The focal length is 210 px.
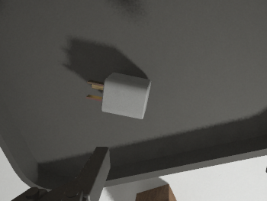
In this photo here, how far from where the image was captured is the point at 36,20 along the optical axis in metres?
0.19

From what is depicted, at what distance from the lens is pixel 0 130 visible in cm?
20.5

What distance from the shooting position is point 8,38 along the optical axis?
196mm

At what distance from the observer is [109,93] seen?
6.38 inches

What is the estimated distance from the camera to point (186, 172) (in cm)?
21.4

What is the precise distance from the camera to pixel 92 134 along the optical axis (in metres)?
0.21

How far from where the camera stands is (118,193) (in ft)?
0.78
